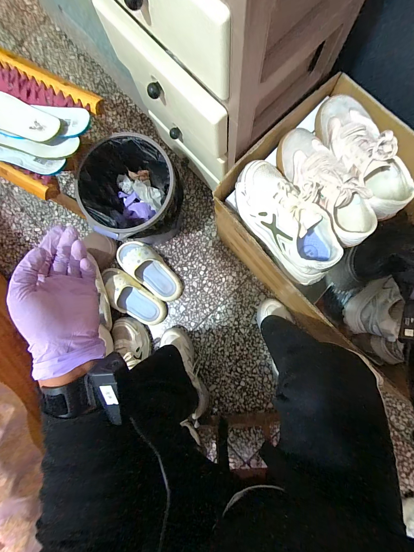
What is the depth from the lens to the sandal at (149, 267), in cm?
73.6
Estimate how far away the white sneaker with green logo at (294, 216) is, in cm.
42.7
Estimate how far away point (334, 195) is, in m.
0.390
